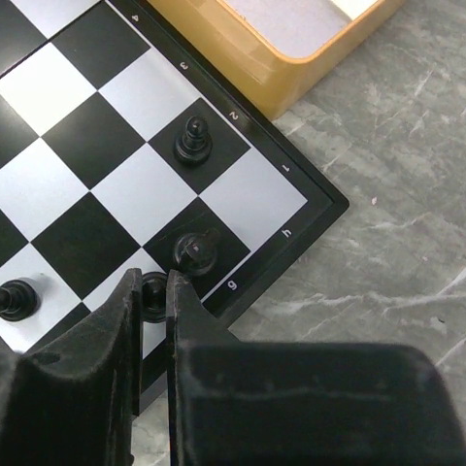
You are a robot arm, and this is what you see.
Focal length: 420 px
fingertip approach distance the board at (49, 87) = 3.2 in.
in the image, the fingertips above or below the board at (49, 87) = Below.
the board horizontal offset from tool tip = 1.9 in left.
